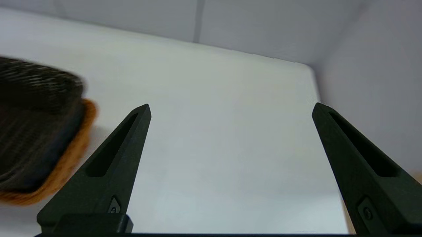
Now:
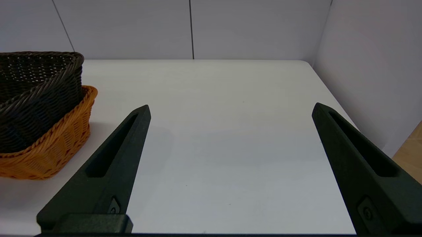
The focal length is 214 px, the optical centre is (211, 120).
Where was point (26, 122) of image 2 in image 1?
[37, 169]
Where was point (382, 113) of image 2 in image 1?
hidden
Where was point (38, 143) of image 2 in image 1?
[47, 180]
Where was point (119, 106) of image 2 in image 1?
[116, 109]
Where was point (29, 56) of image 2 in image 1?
[22, 67]
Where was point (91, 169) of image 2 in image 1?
on the gripper
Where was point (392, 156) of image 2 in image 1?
hidden
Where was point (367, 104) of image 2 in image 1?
hidden
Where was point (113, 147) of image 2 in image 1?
on the gripper
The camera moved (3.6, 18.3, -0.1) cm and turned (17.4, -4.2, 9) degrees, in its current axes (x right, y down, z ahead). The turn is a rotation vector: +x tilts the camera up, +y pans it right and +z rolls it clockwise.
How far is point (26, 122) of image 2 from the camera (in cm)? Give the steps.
Same point in image 1: (37, 169)
Lens distortion: small
Without the rotation = (37, 169) rotated by (-17.4, 4.2, -9) degrees = (55, 269)
Disparity in y = 269 - 122 = 147 px
Pixels from centre = 269 - 120 = 149 px
Depth = (focal length * move down - pixels from centre * move ahead) / disparity = (214 * 18.3 - 149 * (-0.1)) / 147 = (3916.2 - (-14.9)) / 147 = 3931.1 / 147 = 26.7 cm
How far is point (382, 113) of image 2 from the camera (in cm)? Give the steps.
Same point in image 1: hidden, so can't triangulate
Depth by eye: about 36.4 cm
